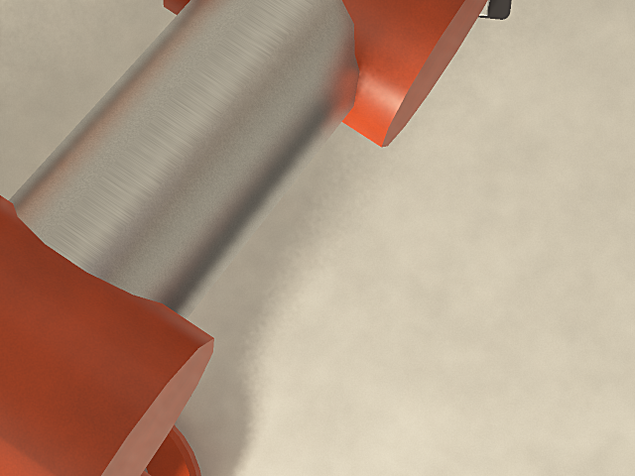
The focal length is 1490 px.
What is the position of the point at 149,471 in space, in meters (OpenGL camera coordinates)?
(-0.112, -0.156, -0.995)

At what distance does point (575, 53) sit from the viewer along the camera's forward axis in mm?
1054

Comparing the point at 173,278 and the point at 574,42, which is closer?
the point at 173,278

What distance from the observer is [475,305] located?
103.6cm

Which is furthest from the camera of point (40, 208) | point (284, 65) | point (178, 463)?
point (178, 463)

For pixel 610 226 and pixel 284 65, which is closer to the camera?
pixel 284 65

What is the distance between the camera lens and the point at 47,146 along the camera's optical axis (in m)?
1.059

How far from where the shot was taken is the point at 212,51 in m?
0.586

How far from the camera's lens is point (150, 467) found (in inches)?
39.20

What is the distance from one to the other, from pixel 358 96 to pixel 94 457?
0.210 meters

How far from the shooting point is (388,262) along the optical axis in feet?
3.417

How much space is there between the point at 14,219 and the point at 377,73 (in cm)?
16.7

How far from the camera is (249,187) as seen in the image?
1.907ft

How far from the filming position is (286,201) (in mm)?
1049

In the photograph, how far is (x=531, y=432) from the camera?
102.4cm

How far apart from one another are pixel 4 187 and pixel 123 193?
1.733 ft

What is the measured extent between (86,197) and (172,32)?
3.69 inches

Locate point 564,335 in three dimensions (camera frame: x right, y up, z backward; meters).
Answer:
(0.170, -0.068, -1.031)

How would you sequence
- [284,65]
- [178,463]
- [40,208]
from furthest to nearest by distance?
[178,463] > [284,65] > [40,208]

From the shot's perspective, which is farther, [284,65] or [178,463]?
[178,463]

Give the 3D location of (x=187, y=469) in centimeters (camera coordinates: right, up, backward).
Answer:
(-8.7, -15.4, -99.5)

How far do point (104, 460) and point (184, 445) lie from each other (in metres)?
0.509

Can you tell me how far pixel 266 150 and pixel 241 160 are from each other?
0.014 m
